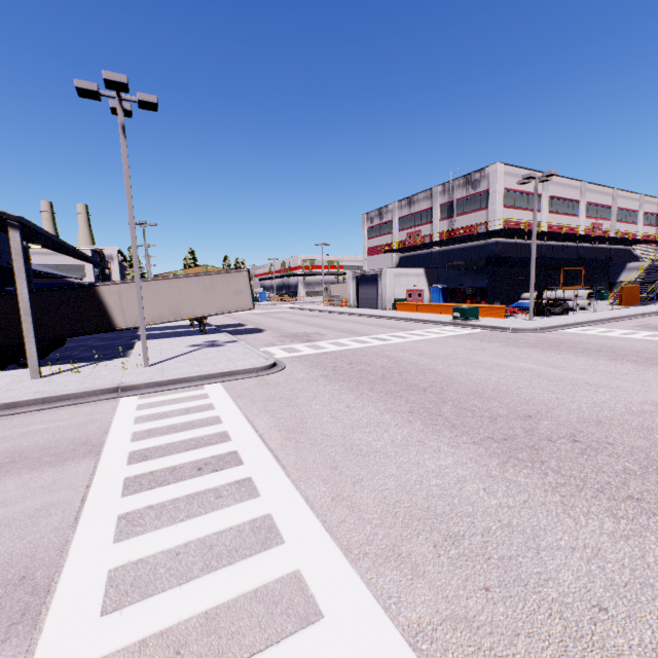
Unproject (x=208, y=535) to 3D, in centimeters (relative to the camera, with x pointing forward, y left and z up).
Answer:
(418, 153, -262)

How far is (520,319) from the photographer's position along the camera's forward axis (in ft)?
81.9

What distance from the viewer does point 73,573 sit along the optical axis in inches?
144

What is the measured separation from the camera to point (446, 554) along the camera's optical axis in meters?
3.75

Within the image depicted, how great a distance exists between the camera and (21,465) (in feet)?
19.9

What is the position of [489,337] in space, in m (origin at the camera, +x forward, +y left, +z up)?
(18.58, -9.09, -0.49)

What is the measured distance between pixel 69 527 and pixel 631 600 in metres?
6.46

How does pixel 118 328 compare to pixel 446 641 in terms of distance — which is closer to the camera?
pixel 446 641

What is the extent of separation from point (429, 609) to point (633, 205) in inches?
2567

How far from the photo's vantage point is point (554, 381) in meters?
10.0

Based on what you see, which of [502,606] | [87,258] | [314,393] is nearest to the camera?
[502,606]

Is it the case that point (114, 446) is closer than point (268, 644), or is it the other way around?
point (268, 644)

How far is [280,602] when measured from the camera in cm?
324

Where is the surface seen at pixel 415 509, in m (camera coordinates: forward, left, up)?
(4.52, -1.19, -2.48)

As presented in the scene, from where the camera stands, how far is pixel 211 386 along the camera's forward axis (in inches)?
426

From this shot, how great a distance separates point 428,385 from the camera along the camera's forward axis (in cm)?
1015

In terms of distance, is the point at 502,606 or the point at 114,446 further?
the point at 114,446

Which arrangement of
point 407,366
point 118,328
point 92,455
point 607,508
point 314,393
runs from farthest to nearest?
1. point 118,328
2. point 407,366
3. point 314,393
4. point 92,455
5. point 607,508

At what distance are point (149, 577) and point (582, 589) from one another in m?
4.49

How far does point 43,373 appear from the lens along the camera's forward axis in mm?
12188

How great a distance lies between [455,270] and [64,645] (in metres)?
41.6

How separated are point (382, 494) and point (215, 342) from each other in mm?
15292

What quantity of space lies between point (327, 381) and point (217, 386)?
3.62 m
